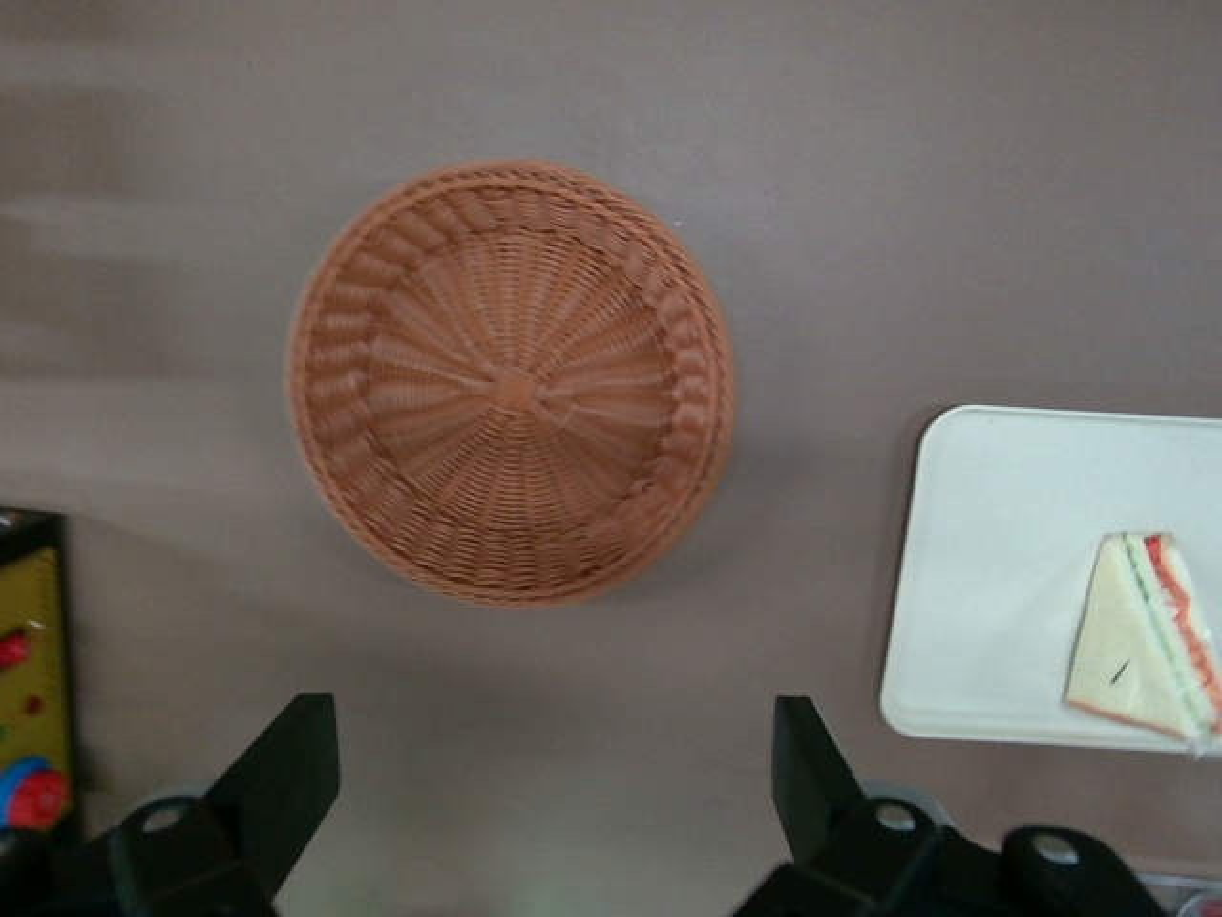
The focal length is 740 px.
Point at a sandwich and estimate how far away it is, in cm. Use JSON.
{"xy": [1142, 637], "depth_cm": 51.2}
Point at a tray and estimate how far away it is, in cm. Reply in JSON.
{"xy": [993, 574], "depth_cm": 55.9}
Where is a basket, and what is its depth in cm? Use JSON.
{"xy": [512, 383], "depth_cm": 51.8}
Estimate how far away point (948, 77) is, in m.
0.482
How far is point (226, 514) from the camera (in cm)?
56.4
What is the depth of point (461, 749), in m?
0.606
